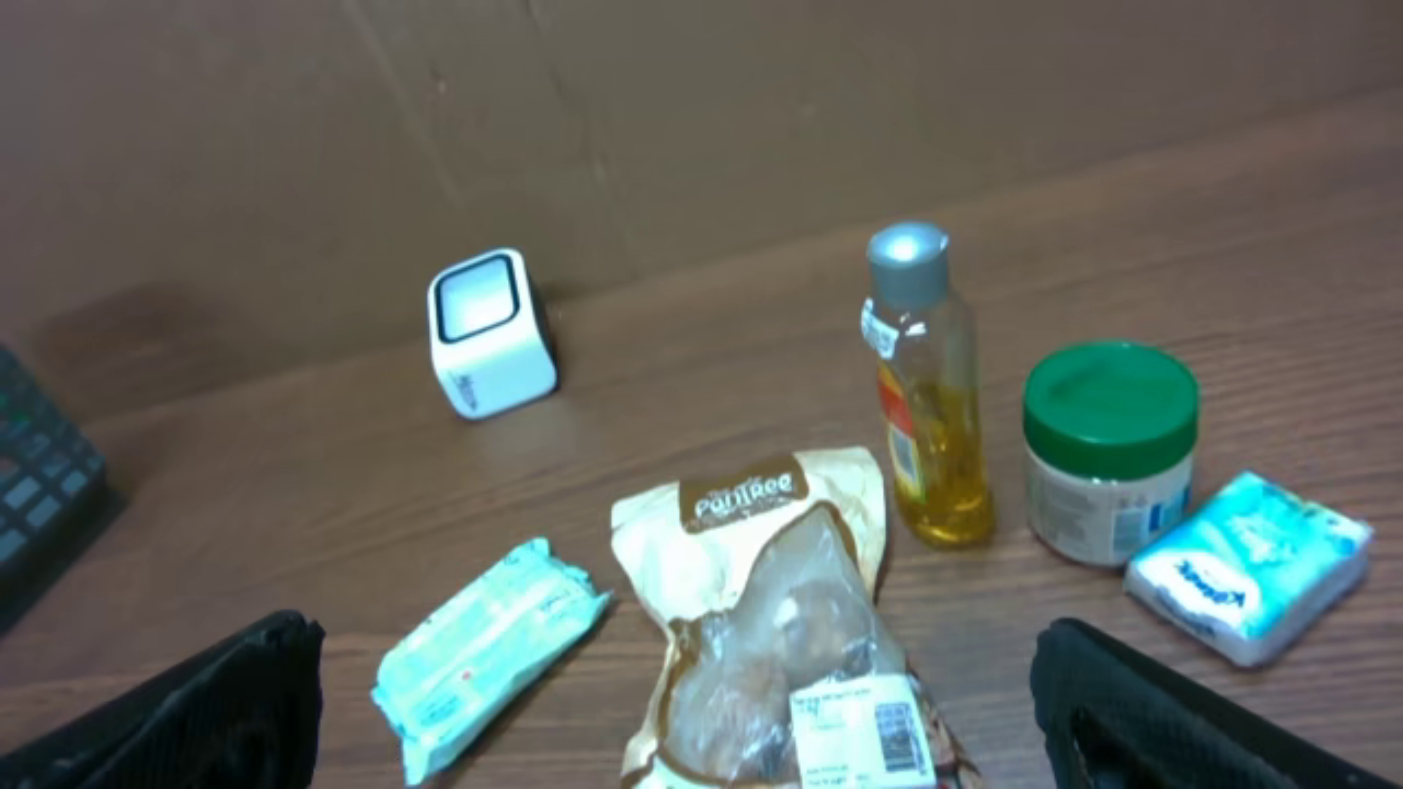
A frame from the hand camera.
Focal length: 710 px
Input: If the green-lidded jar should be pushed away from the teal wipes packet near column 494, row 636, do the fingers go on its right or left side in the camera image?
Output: left
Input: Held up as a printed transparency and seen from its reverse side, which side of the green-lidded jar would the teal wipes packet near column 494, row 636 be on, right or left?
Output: right
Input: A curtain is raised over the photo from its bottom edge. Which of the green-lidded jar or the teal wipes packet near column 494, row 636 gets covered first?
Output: the teal wipes packet
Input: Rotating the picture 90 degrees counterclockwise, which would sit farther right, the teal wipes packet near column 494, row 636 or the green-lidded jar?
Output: the teal wipes packet
